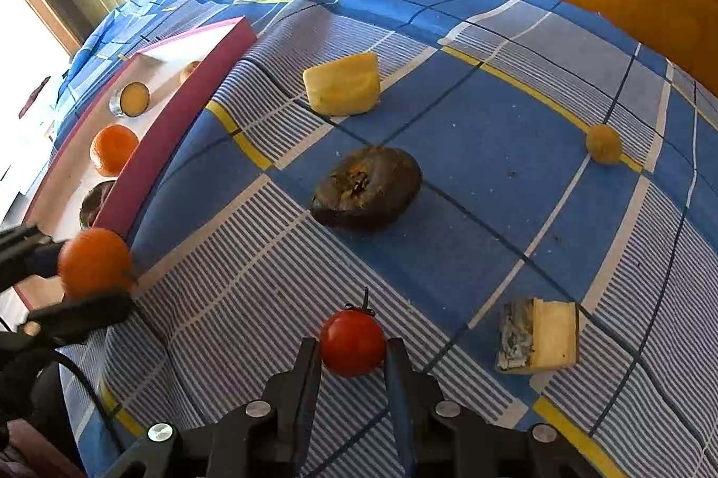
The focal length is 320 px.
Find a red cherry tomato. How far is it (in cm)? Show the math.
Location: (351, 338)
Edges: (339, 311), (363, 374)
Span in pixels = sqrt((363 - 339)**2 + (374 - 311)**2) = 67 px
Physical span ~ 2.5 cm
Distance from the camera = focal length * physical span / span in pixels = 320 * 2.5 / 67 = 11.9 cm
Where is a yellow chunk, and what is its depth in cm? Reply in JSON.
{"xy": [342, 86], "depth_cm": 16.5}
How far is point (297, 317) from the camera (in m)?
0.142
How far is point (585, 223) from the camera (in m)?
0.134
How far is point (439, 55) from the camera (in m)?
0.194
